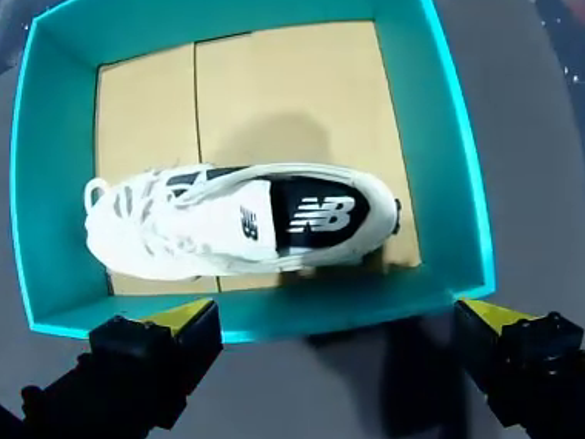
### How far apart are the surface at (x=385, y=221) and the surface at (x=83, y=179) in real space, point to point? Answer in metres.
Just about 0.324 metres.

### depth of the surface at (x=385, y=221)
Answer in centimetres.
It's 20.5 centimetres away.

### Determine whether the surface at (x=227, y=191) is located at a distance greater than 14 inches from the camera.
No.

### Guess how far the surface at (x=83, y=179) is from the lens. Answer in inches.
12.5 inches, roughly.

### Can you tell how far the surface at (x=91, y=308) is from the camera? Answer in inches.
Estimated at 10.8 inches.

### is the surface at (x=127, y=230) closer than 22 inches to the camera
Yes.

